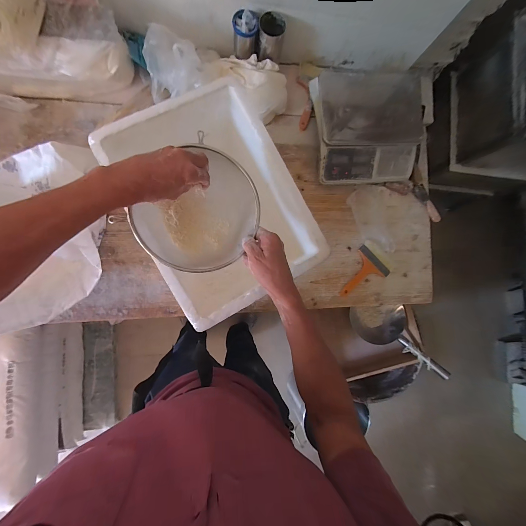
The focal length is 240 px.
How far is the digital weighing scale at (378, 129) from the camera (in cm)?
73.9
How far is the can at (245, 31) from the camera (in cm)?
66.1
